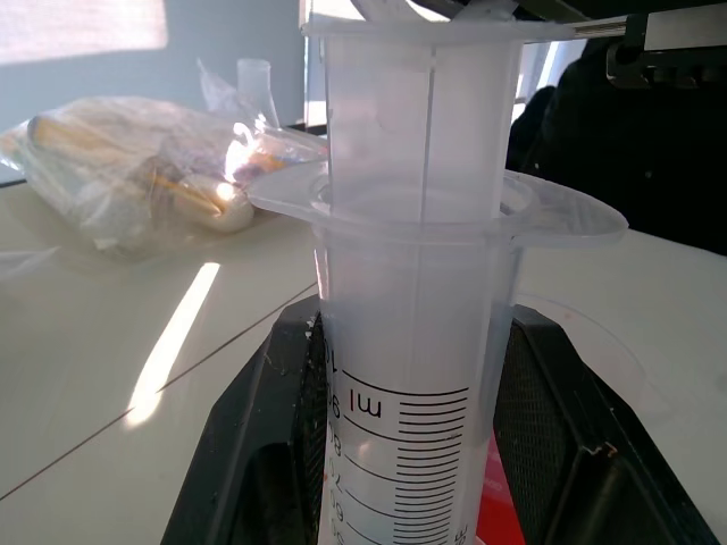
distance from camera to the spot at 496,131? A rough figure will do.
approx. 7 centimeters

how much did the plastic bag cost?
can't tell from a photo

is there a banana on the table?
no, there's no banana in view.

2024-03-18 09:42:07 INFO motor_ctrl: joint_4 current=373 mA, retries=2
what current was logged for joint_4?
373 mA

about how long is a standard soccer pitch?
it's usually around 100 to 110 metres long.

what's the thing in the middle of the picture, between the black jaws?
a clear plastic syringe

